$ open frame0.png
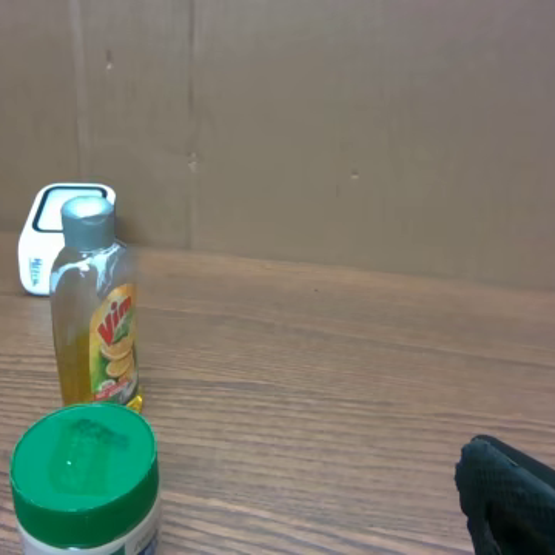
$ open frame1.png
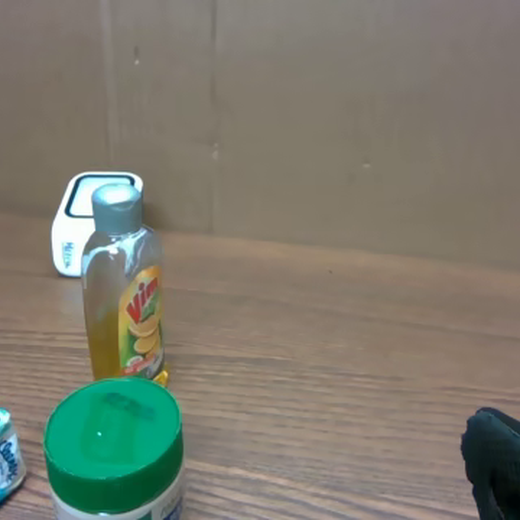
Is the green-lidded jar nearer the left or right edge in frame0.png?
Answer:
left
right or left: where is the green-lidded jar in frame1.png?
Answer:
left
